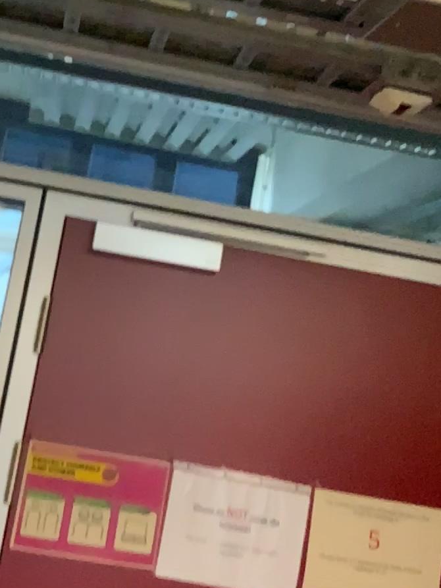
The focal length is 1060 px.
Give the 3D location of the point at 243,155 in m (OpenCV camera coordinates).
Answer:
(0.08, -0.46, 3.48)

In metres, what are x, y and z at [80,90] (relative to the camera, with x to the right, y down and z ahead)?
(-0.46, -0.66, 3.39)

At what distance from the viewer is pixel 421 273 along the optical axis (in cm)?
241

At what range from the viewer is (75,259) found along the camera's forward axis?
2260mm

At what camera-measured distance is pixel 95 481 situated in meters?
2.23

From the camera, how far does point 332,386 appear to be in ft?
7.69

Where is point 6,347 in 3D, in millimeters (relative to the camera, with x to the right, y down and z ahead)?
(-449, 112, 2228)

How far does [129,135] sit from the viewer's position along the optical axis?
11.2 feet

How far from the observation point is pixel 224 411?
2.30 m

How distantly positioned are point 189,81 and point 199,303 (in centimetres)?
59

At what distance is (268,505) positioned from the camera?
2.29 metres

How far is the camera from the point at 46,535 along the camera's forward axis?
87.1 inches

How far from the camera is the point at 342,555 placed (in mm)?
2317
